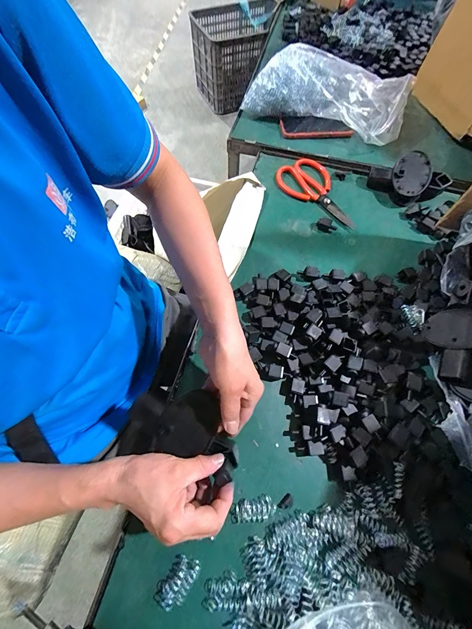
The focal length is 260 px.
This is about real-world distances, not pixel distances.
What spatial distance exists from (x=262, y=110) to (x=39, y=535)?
0.919 meters

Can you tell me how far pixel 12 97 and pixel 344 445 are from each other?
456mm

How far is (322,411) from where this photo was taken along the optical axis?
0.335 metres

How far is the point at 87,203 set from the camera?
0.878 feet

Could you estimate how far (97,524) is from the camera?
0.862 metres

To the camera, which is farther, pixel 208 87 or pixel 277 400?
pixel 208 87

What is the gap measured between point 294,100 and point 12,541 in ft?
3.141

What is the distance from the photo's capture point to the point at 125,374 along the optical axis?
39.5 centimetres

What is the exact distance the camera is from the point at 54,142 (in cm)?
21.1

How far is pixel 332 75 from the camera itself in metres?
0.558

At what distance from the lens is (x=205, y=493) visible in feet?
0.976

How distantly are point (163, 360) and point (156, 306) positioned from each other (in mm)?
97

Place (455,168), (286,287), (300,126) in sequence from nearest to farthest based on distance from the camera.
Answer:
(286,287)
(455,168)
(300,126)

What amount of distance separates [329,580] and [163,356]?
0.357 m

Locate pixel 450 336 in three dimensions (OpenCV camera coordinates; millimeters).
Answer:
(298, 31, 365)

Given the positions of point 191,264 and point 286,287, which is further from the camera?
point 286,287

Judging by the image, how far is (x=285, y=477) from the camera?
0.332m

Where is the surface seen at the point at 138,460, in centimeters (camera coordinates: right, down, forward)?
(-9.9, 14.8, 26.7)

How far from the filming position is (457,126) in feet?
1.864

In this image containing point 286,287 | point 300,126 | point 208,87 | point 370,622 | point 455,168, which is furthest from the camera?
point 208,87

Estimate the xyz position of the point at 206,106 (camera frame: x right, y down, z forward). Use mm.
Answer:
(-191, -1345, 1696)

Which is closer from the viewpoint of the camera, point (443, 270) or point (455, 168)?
point (443, 270)

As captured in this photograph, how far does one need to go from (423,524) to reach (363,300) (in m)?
0.291
